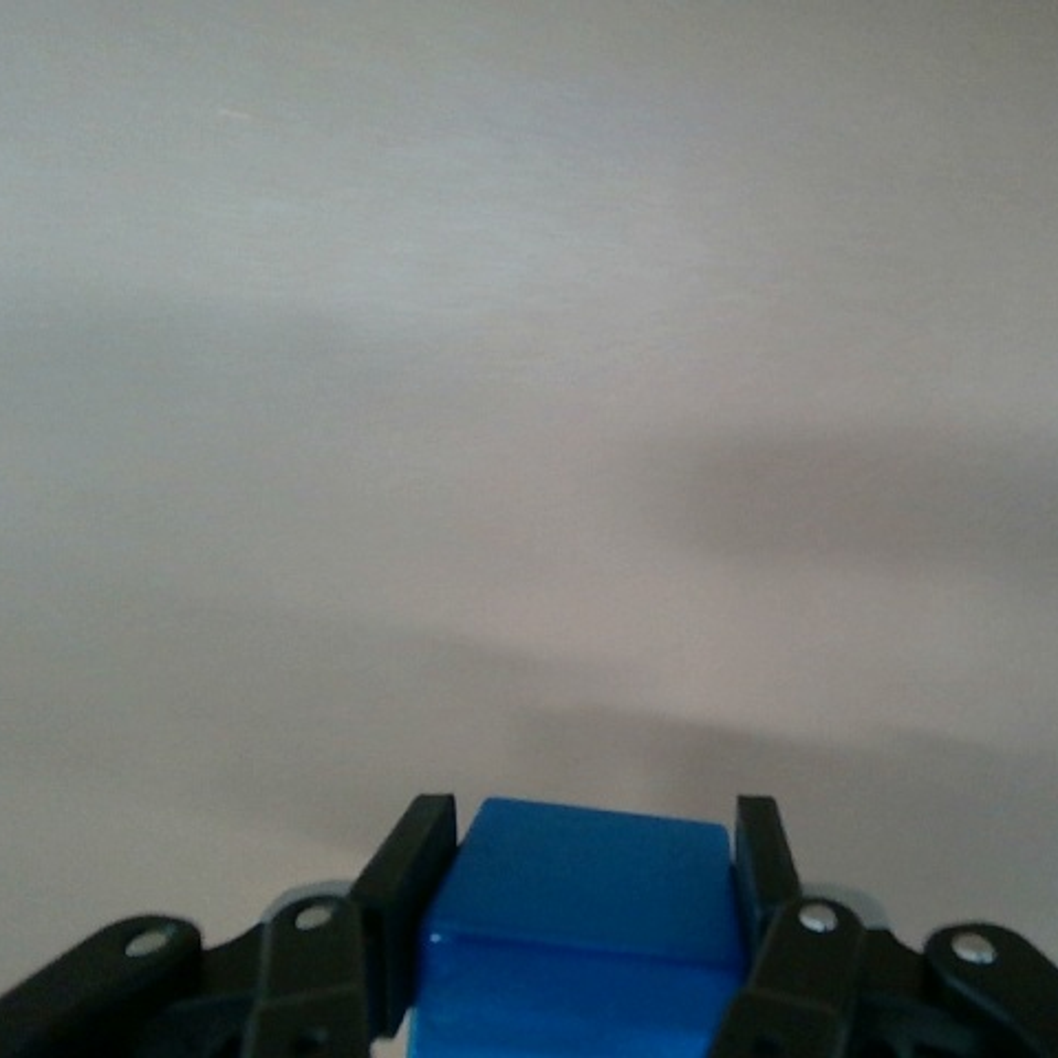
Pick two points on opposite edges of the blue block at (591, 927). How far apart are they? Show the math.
True size: about 4.5 cm
Edge pixels: (428, 927), (739, 927)
Apparent size = 739 - 428 = 311 px
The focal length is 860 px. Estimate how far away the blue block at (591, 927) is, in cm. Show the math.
Depth = focal length * true size / apparent size = 860 * 4.5 / 311 = 12.4 cm
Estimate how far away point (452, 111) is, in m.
0.193
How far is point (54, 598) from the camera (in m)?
0.233
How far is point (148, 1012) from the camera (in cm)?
9.8
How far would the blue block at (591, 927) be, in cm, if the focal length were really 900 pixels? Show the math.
Depth = focal length * true size / apparent size = 900 * 4.5 / 311 = 13.0 cm
